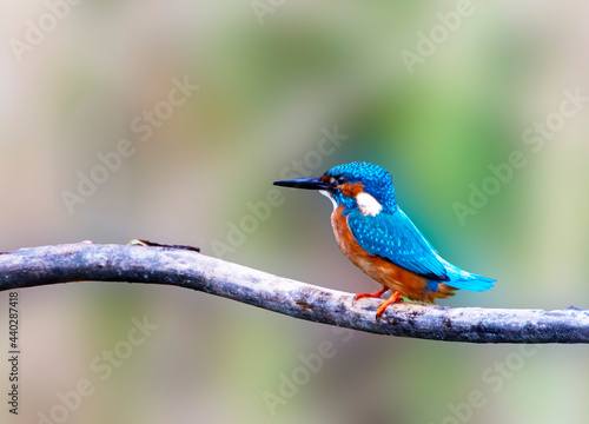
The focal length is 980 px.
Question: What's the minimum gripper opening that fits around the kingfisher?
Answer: 5.7 cm

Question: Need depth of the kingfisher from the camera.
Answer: 57.1 cm

